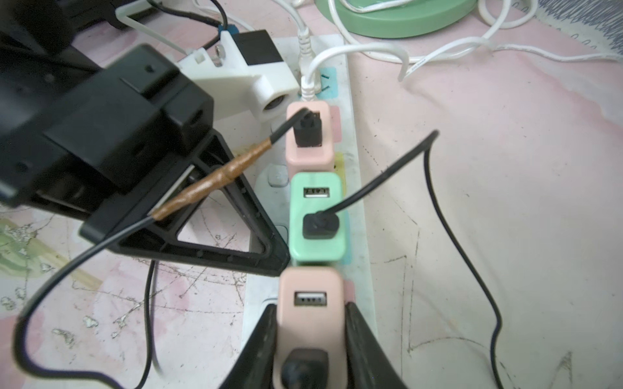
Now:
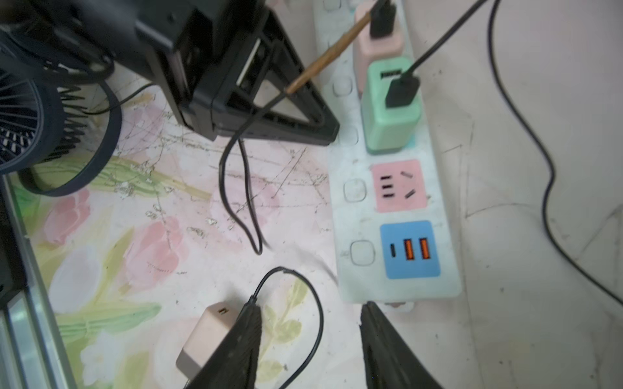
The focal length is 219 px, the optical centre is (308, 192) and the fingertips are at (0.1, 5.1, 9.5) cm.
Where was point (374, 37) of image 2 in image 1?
[300, 145]
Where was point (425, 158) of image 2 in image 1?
[361, 278]
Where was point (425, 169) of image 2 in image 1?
[359, 293]
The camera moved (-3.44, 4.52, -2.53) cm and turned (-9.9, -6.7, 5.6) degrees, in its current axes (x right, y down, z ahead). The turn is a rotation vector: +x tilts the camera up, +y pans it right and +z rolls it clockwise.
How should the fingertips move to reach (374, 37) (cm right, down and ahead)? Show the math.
In image 1: (300, 145)
Lens distortion: small, but non-square pixels can throw off triangulation
Depth by eye ≈ 13.1 cm
Right of the camera ≈ 4.0 cm
Down from the camera ≈ -8.7 cm
Offset = (right, down, depth) - fingertips = (4.0, -8.7, 13.1) - (0.1, 5.1, 9.5) = (3.9, -13.8, 3.6) cm
Is that point where the fingertips would close? no
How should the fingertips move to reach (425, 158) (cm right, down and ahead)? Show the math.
In image 1: (361, 278)
Lens distortion: small
Without the rotation = (361, 278) rotated by (9.9, 6.7, -5.6) degrees = (392, 232)
Disparity in y = 232 - 158 = 74 px
Pixels from centre = 232 - 192 = 40 px
Depth = (focal length · move down - pixels from centre · move ahead) / disparity = (219 · 4.52 - 40 · (-2.53)) / 74 = (989.88 - (-101.2)) / 74 = 1091.08 / 74 = 14.7 cm
Right of the camera ≈ 7.9 cm
Down from the camera ≈ -2.1 cm
Offset = (right, down, depth) - fingertips = (7.9, -2.1, 14.7) - (0.1, 5.1, 9.5) = (7.8, -7.2, 5.2) cm
Is that point where the fingertips would close? no
